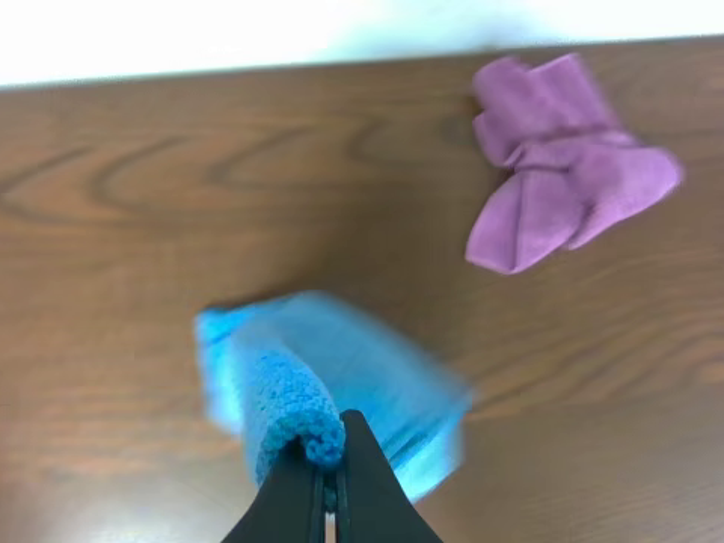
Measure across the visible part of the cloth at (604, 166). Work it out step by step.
Real size ≈ 17.0 cm
Opposite edges: (491, 161), (681, 170)
Size in the image = √((681 − 491)² + (170 − 161)²) = 190 px
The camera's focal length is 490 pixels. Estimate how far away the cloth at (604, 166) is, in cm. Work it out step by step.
Distance from the camera = focal length × real size ÷ size in the image = 490 × 17.0 ÷ 190 = 43.8 cm
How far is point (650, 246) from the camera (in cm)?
46.6
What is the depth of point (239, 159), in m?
0.46
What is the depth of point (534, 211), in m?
0.43
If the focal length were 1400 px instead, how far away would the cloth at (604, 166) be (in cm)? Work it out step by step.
Distance from the camera = focal length × real size ÷ size in the image = 1400 × 17.0 ÷ 190 = 125.3 cm
